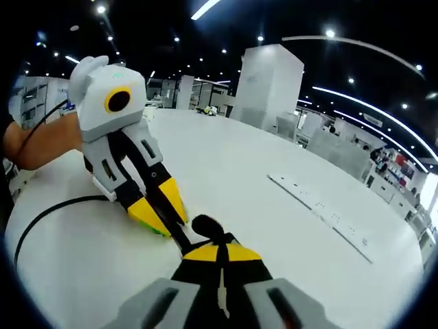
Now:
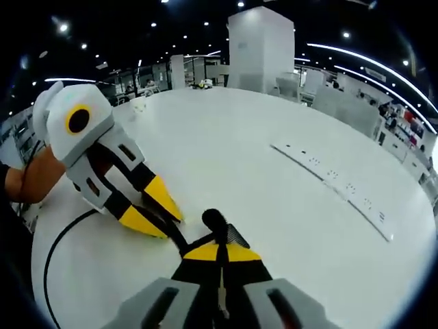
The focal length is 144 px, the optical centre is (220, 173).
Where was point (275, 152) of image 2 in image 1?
[271, 182]
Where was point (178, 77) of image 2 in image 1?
[184, 98]
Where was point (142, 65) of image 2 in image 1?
[153, 77]
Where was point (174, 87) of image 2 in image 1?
[178, 107]
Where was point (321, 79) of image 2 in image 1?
[320, 122]
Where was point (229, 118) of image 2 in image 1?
[231, 146]
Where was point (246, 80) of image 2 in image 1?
[248, 114]
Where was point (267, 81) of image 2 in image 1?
[268, 118]
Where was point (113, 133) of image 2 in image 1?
[137, 128]
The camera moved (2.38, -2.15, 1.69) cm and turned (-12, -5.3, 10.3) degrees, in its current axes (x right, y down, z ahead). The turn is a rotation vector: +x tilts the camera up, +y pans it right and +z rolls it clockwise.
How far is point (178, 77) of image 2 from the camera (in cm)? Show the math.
Match in image 1: (184, 98)
Lens distortion: too large to triangulate
Depth ≈ 523.8 cm
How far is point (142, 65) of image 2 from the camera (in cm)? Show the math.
Match in image 1: (153, 77)
Lens distortion: too large to triangulate
Depth ≈ 422.9 cm
